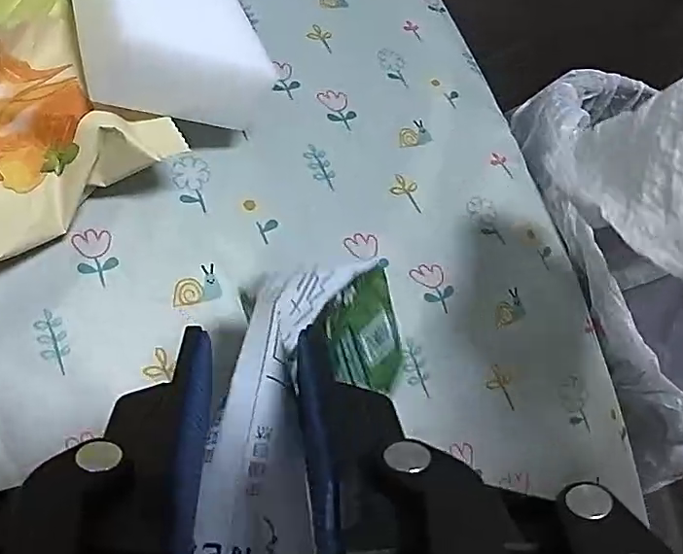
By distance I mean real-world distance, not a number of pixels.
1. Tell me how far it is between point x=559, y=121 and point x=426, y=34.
3.7 inches.
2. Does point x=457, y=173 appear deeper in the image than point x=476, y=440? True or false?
True.
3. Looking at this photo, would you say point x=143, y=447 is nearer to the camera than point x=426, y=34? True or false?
True.
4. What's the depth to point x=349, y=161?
10.5 inches.
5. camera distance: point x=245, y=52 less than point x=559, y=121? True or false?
True.
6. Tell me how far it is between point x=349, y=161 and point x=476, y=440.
5.3 inches.
